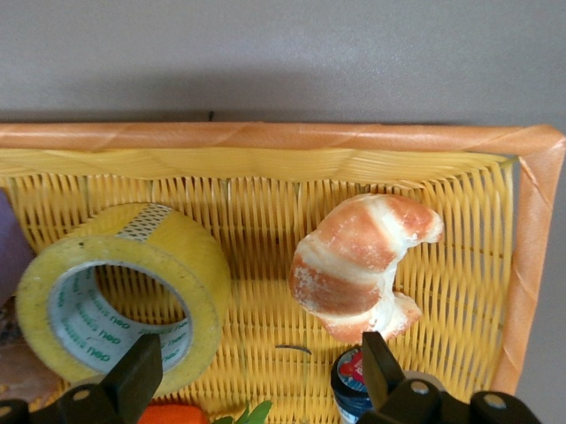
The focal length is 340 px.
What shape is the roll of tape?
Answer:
A thick ring
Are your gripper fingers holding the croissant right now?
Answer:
No, the croissant is lying in the basket beyond your gripper fingers.
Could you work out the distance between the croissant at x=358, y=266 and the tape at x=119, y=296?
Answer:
Estimated: 6.8 inches.
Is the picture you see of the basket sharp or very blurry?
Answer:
Fairly sharp
